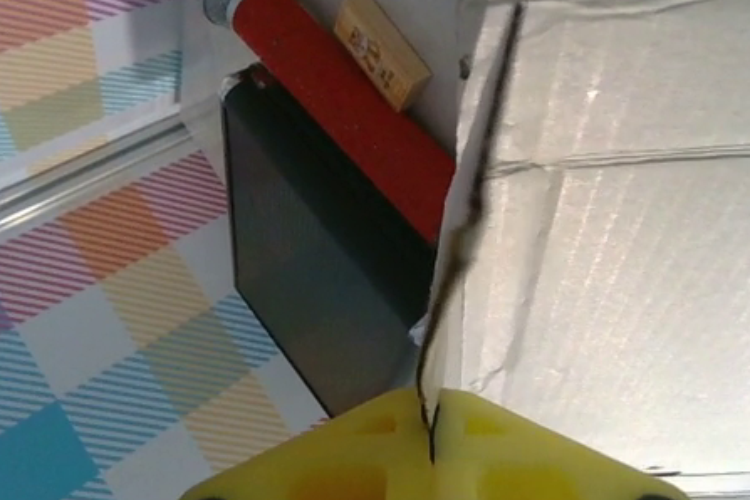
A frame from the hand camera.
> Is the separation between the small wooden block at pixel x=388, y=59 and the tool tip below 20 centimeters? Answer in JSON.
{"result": false}
